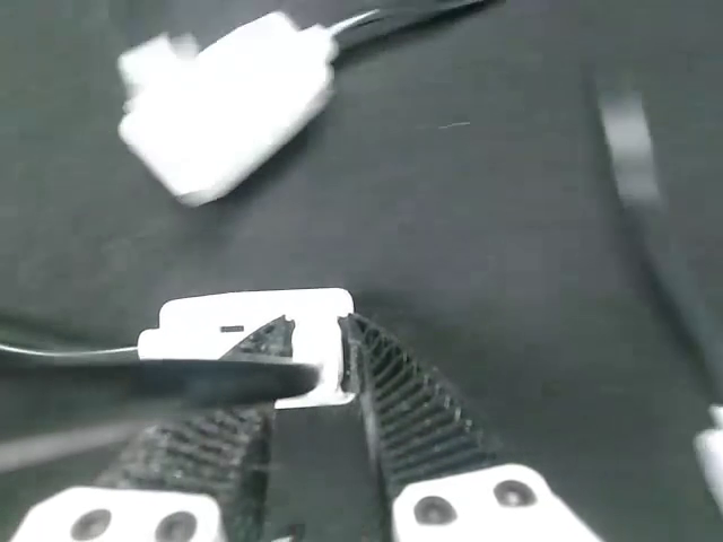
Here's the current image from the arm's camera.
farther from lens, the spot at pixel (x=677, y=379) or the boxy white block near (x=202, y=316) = The spot at pixel (x=677, y=379)
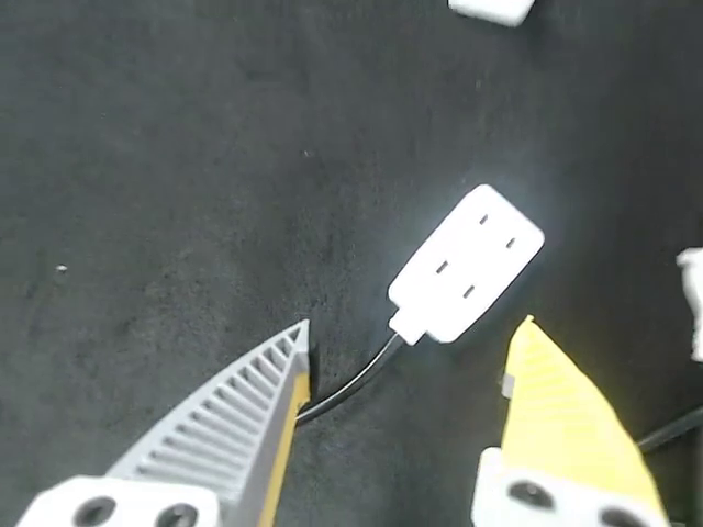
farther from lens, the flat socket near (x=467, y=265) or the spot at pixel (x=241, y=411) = The flat socket near (x=467, y=265)
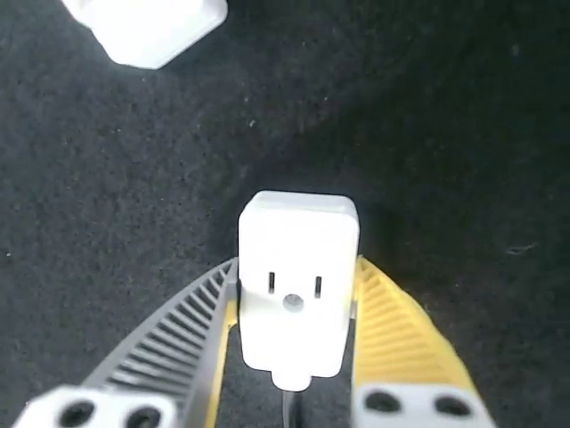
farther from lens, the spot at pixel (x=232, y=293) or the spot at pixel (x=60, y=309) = The spot at pixel (x=60, y=309)
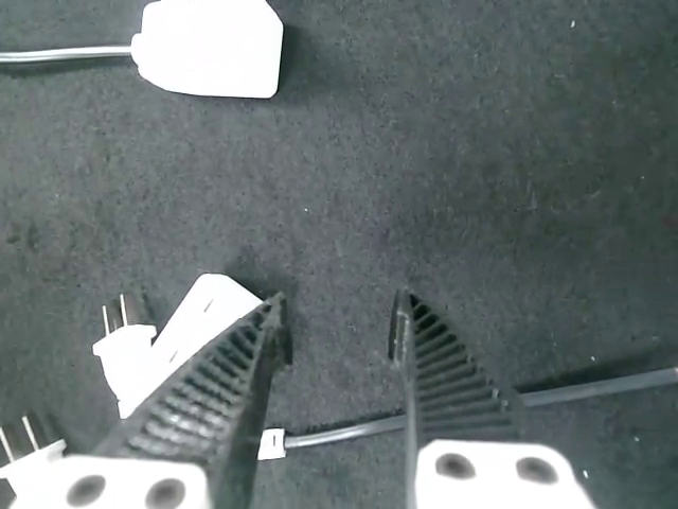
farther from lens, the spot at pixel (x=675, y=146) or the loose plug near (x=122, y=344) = The loose plug near (x=122, y=344)
